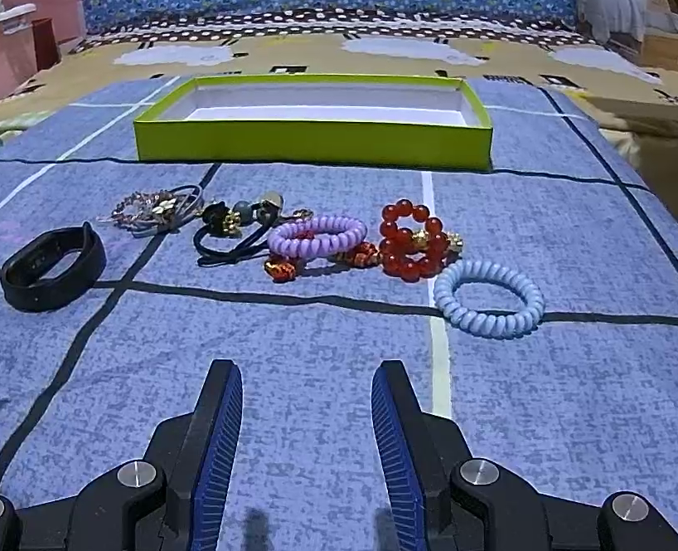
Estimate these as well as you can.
The 3D distance between point column 94, row 415 and point column 98, row 140 comes to 34.5 cm.
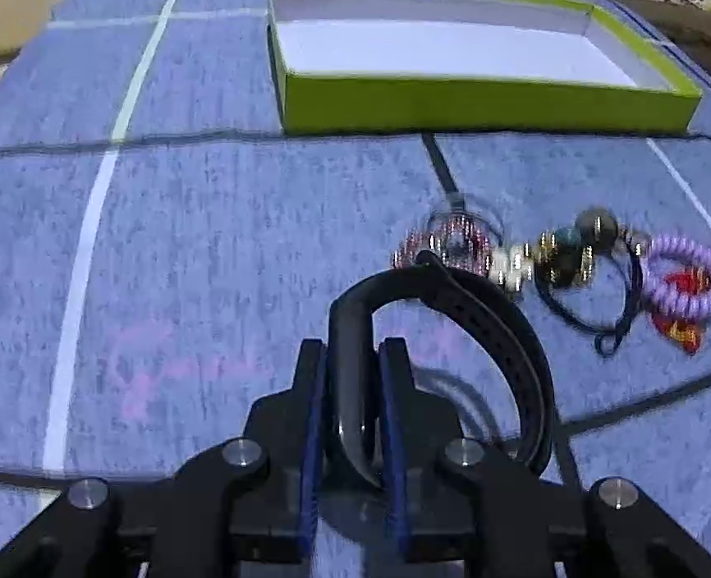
The 3D distance between point column 225, row 71 and point column 436, row 245 comes to 17.7 cm.
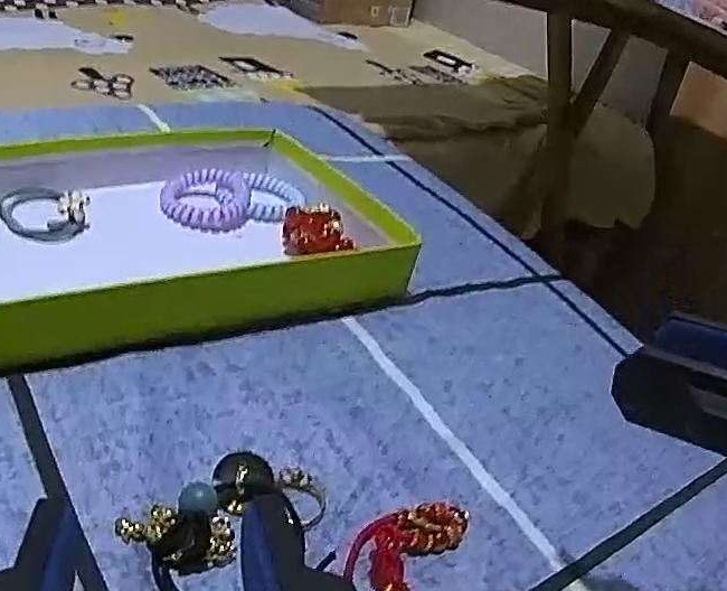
The 3D distance between point column 29, row 247 and point column 302, row 469 comes to 17.9 cm.
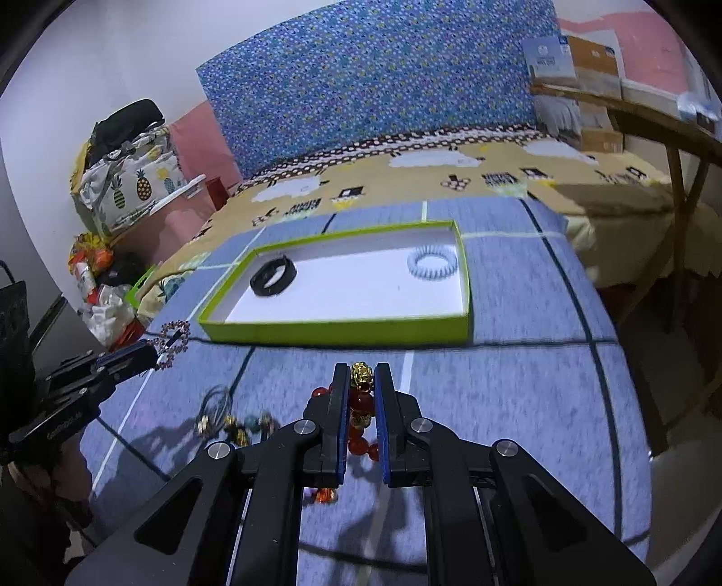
The 3D distance between point column 506, row 106 and point column 165, row 341 comes to 156.5 cm.
